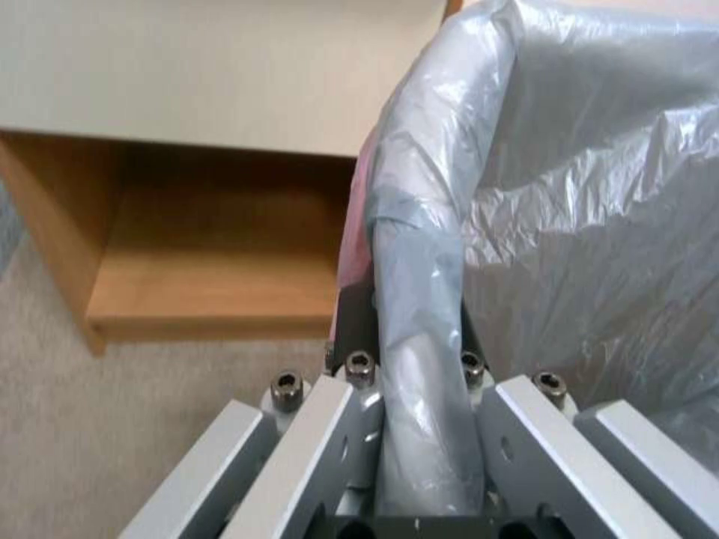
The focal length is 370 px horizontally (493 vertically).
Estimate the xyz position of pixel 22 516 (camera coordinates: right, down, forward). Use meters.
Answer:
(-0.371, 0.201, 0.396)

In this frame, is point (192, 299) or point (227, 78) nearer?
point (227, 78)

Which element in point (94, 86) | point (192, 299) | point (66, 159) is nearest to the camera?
point (94, 86)

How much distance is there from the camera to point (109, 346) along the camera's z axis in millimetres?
507

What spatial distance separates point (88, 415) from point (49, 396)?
5.4 centimetres

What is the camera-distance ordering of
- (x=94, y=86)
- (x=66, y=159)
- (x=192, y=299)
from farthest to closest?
(x=192, y=299) > (x=66, y=159) > (x=94, y=86)

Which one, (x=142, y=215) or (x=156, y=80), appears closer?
(x=156, y=80)

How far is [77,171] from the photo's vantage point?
430 mm

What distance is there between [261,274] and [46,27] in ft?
1.041

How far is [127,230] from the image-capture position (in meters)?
0.525

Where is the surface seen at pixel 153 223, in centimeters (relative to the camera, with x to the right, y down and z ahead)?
(-30.9, -5.4, 54.0)

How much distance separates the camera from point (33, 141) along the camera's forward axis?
0.349 meters

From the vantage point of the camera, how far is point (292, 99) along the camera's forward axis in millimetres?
318

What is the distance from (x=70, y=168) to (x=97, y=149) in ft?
0.239

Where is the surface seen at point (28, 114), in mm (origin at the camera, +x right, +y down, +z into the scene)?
(-272, -96, 294)

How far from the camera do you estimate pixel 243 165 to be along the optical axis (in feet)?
2.094

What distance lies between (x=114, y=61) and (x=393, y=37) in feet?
0.720

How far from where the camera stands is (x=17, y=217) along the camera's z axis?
1.900ft

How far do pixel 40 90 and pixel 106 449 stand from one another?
0.321m

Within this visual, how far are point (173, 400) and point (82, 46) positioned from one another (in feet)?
1.116

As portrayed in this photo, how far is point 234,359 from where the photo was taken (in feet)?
1.741

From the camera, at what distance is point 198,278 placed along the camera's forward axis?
0.510 metres

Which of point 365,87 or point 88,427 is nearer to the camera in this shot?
point 365,87
